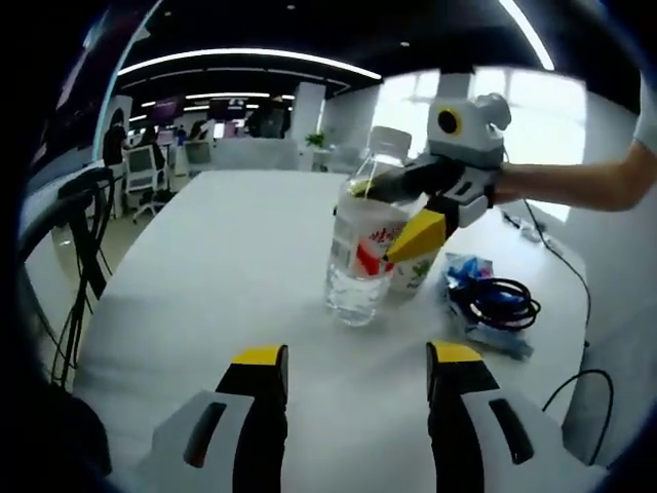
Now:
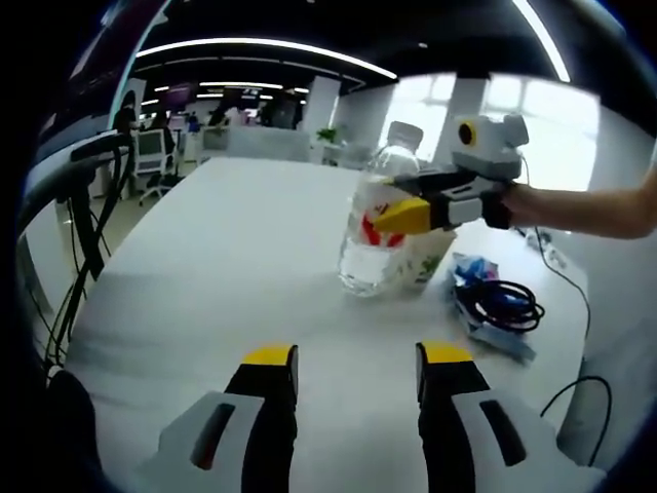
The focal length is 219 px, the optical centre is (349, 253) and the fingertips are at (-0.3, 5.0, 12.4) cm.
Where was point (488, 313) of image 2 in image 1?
[483, 313]
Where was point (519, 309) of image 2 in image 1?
[515, 307]
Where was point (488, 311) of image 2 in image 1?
[482, 311]
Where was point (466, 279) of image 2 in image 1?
[459, 280]
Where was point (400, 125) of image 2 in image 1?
[383, 131]
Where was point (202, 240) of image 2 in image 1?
[196, 259]
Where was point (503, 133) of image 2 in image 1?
[487, 116]
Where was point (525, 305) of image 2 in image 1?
[520, 302]
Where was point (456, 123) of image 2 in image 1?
[435, 111]
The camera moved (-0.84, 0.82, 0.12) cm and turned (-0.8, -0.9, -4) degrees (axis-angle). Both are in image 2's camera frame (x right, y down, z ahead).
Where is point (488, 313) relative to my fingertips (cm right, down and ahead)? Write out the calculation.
Same point in image 1: (483, 313)
Lens distortion: too large to triangulate
Depth by eye ≈ 21.3 cm
Right of the camera ≈ 16.3 cm
Down from the camera ≈ 7.1 cm
From the fingertips = (right, down, depth) − fingertips = (16.3, 7.1, 21.3) − (-0.3, 5.0, 12.4) = (16.6, 2.1, 8.9) cm
Would closing now pinch that exact spot? no
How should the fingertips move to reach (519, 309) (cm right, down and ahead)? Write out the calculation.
Same point in image 1: (515, 307)
Lens distortion: too large to triangulate
Depth by eye ≈ 19.7 cm
Right of the camera ≈ 20.4 cm
Down from the camera ≈ 6.7 cm
From the fingertips = (right, down, depth) − fingertips = (20.4, 6.7, 19.7) − (-0.3, 5.0, 12.4) = (20.7, 1.7, 7.3) cm
Would closing now pinch that exact spot? no
